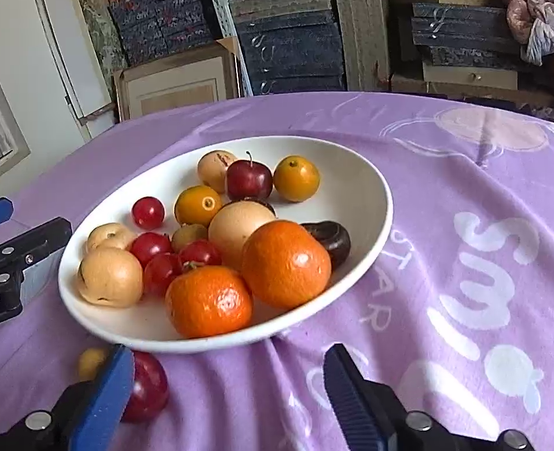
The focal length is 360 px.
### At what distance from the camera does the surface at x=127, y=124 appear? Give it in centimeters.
71.8 centimeters

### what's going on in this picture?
a white bowl full of round fruits and what look like small potatoes sits on a purple cloth with white print, with a couple more round items beside it and parts of a gripper at the edges.

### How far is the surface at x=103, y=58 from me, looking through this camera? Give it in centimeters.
144.0 centimeters

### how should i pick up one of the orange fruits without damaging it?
grip it gently around its sides and lift it slowly so you don't squash it or knock the others out.

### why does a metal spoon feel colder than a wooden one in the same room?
metal conducts heat away from your hand faster than wood does.

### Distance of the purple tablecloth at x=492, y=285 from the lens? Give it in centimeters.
20.2 centimeters

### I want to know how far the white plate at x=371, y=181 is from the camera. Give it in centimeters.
26.4 centimeters

